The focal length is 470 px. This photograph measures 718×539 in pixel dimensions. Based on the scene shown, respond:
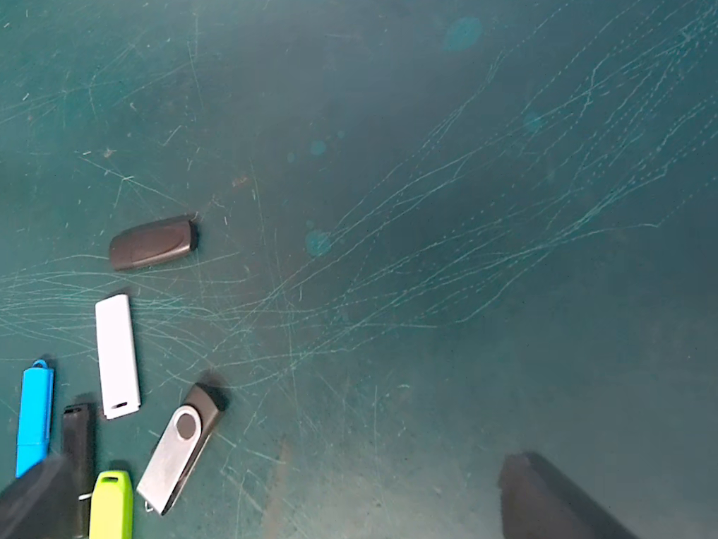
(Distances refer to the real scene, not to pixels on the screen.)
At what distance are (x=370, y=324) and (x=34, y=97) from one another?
0.281m

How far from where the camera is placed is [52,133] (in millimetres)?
286

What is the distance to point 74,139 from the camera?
281 mm

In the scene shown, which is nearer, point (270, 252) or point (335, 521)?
point (335, 521)

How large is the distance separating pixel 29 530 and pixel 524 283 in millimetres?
190

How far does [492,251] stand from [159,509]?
18.9 centimetres

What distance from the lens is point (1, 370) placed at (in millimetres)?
257

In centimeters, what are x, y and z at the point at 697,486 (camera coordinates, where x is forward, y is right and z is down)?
(19.4, 11.3, 6.8)

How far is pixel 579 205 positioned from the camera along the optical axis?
21.8 cm

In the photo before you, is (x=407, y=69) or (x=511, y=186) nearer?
(x=511, y=186)

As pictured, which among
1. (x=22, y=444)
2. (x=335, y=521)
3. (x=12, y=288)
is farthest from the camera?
(x=12, y=288)

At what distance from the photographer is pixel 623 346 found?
206 millimetres

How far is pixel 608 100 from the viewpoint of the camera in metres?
0.225

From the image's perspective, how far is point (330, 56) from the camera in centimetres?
25.6

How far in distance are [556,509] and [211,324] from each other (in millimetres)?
185

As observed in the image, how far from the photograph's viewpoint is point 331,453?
0.712 feet

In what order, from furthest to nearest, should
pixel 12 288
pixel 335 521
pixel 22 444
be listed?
pixel 12 288
pixel 22 444
pixel 335 521

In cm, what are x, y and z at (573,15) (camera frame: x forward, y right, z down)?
(23.5, 9.8, -11.2)

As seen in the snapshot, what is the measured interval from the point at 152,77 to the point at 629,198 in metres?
0.262

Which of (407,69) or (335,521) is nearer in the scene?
(335,521)

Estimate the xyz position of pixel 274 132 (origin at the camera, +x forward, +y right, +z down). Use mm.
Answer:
(254, -47, -71)

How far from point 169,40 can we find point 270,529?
26.6cm

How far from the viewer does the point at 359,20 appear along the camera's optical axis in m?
0.257
